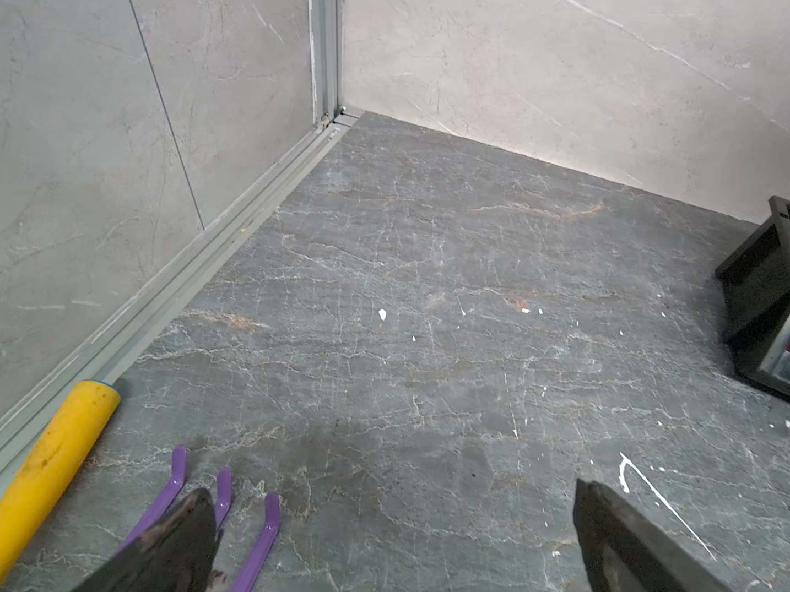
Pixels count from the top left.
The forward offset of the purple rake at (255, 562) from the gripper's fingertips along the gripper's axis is 5.8 cm.
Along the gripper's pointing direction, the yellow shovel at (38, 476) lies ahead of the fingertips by 7.3 cm.
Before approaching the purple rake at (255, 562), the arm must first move 7.7 cm to the left and 11.7 cm down.
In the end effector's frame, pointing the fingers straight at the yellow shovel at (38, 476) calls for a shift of 18.4 cm to the left and 7.2 cm down.
